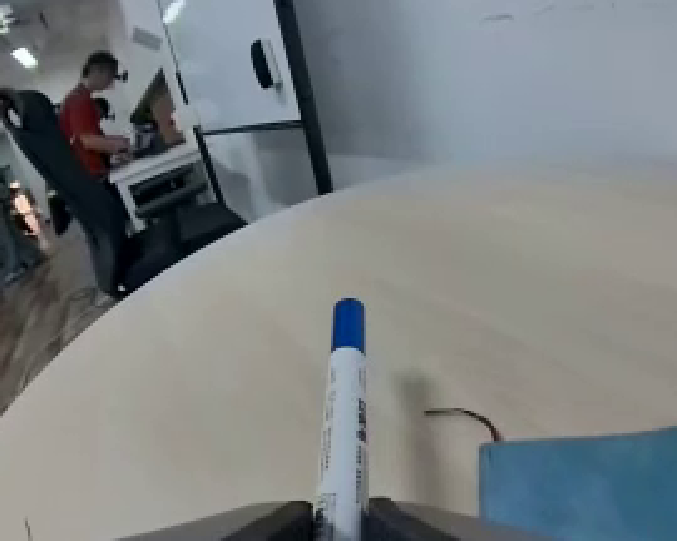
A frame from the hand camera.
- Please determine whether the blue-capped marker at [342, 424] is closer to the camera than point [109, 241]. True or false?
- true
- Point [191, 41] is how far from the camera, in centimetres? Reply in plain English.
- Relative to the camera, point [191, 41] sits at a depth of 137.7 centimeters.
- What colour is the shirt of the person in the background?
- The shirt of the person in the background is red.
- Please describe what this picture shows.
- A marker is held upright by a gripper above a pale, curved table with a flat blue item on it, while a person stands at a workstation near an office chair in the background.
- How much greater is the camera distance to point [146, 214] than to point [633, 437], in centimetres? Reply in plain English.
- From the camera, point [146, 214] is more distant than point [633, 437] by 100.6 centimeters.
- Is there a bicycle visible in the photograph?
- No, there is not.
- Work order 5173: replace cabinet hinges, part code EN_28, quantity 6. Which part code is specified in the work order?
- EN_28
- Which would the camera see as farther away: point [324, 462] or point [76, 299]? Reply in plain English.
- Of the two, point [324, 462] and point [76, 299], the farther is point [76, 299].
